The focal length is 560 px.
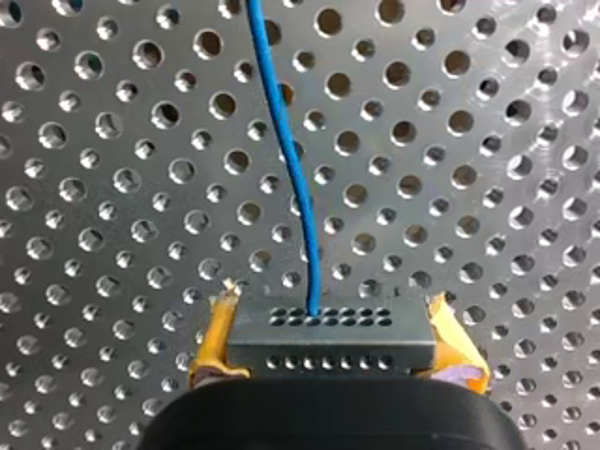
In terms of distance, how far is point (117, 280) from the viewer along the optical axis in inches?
8.74

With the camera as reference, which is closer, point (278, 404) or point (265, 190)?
point (278, 404)

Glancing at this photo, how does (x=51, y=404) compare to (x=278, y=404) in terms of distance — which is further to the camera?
(x=51, y=404)

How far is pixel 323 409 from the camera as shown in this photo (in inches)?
3.10

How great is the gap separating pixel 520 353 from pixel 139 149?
0.175 meters

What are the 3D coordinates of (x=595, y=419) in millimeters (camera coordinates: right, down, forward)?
(133, 88, 249)

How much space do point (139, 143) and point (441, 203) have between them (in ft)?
0.368

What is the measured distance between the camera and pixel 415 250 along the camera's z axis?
0.712 ft

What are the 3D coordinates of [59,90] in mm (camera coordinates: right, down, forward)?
(-81, -45, 195)

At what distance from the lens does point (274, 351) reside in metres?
0.109

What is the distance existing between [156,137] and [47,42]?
45 mm

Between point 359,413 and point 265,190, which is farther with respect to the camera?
point 265,190

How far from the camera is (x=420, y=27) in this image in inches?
7.33

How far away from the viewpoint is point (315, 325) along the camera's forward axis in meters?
0.114

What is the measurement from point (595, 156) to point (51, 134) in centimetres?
19.5

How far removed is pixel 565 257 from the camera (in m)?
0.220

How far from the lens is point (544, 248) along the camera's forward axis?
217 mm

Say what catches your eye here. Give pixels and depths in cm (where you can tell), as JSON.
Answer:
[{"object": "blue cable", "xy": [289, 160]}, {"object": "perforated worktop", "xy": [527, 188], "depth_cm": 20.8}]
